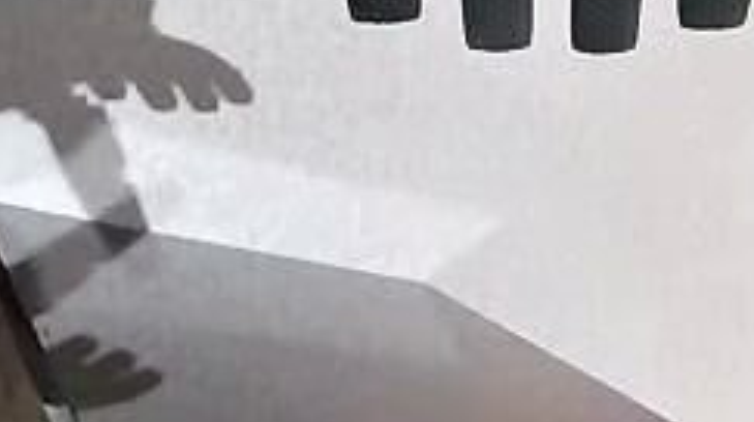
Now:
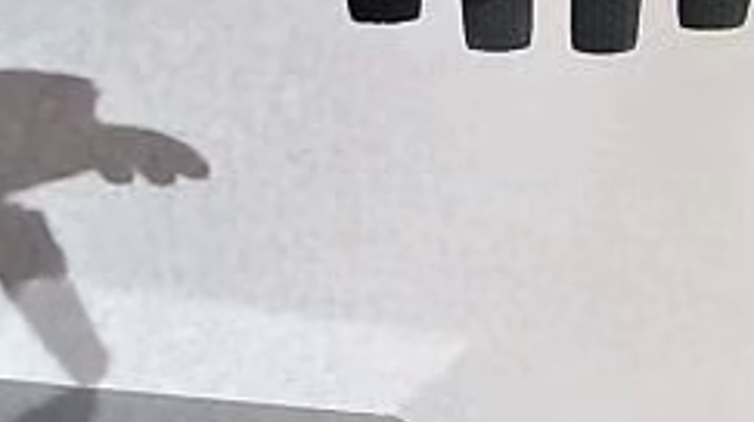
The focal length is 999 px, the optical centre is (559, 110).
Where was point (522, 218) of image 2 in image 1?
[561, 105]
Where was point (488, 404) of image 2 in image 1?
[517, 281]
